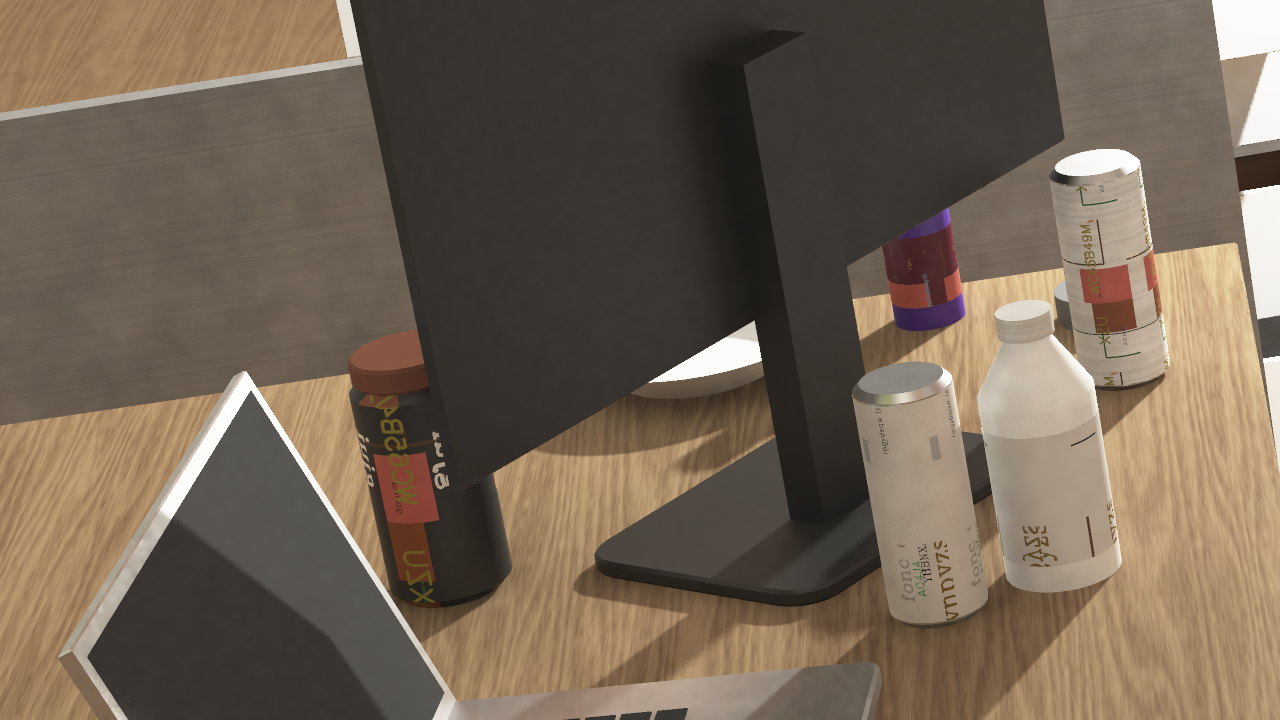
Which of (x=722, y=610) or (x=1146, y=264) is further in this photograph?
(x=1146, y=264)

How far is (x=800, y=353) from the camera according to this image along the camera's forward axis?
2.677 meters

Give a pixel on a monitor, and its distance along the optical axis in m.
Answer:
(686, 229), 2.636 m

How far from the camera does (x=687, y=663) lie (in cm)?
258.7

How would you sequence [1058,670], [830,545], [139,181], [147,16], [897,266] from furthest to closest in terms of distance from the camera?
[147,16] → [139,181] → [897,266] → [830,545] → [1058,670]

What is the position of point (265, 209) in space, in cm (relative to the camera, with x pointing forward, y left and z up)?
(336.8, 25.9, 10.4)

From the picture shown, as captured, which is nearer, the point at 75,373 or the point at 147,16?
the point at 75,373

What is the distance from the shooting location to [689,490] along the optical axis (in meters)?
2.792

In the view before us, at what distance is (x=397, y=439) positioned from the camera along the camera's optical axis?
2.680 meters

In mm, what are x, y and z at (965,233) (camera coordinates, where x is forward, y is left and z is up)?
(3347, -223, 87)

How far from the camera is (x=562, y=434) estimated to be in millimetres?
2942

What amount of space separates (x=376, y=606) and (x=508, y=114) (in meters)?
0.264

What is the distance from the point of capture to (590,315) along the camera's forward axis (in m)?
2.584

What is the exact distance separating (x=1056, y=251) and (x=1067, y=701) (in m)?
0.925

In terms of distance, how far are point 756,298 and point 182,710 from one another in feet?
1.737

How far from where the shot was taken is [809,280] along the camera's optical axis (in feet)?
8.783

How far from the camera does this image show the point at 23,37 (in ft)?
22.858

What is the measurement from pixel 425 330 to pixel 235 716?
26.7cm
